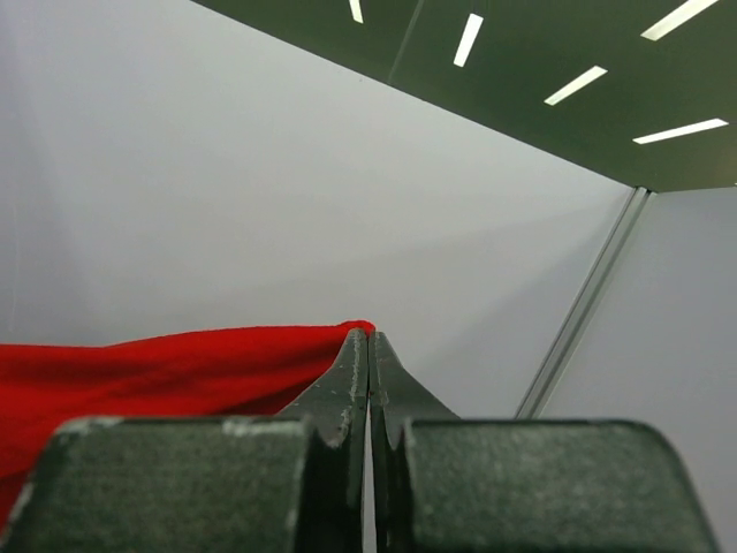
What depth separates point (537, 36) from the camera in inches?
102.85

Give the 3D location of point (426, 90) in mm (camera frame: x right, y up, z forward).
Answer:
(412, 1470, 3460)

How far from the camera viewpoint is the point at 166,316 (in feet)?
2.791

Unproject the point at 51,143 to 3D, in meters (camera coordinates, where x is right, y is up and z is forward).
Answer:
(-0.576, 0.247, 0.798)

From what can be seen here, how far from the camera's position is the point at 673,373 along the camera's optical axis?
549 mm

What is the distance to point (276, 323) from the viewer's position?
0.838 meters

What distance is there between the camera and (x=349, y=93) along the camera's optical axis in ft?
2.462

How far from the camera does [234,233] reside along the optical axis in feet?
2.658

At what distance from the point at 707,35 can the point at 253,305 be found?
2660 mm

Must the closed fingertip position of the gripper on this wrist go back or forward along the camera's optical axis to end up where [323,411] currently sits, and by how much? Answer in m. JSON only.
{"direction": "back", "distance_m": 0.067}

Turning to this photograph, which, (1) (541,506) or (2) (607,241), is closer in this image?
(1) (541,506)

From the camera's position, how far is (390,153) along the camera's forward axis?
2.509ft

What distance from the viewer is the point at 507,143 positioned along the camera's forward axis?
2.453 ft

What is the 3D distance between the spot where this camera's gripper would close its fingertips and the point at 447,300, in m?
0.672

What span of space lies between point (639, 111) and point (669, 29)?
0.611 metres

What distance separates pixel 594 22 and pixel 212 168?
2479 mm

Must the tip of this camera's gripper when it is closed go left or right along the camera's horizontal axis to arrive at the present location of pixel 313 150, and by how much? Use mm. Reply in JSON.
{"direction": "left", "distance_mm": 100}

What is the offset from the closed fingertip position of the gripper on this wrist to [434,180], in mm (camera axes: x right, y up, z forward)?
(107, 191, 619)

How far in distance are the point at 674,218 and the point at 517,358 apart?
0.337 meters

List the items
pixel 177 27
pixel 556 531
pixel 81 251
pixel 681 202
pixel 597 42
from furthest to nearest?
pixel 597 42 > pixel 81 251 > pixel 177 27 > pixel 681 202 > pixel 556 531

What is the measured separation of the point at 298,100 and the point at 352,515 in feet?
2.569

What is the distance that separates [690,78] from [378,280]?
2.647 meters

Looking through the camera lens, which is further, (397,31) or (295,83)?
(397,31)

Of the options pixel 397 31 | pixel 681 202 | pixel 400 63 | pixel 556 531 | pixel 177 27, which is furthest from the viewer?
pixel 400 63

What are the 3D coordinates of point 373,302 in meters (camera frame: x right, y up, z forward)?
(0.001, -0.038, 0.819)

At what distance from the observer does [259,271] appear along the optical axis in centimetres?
82.1
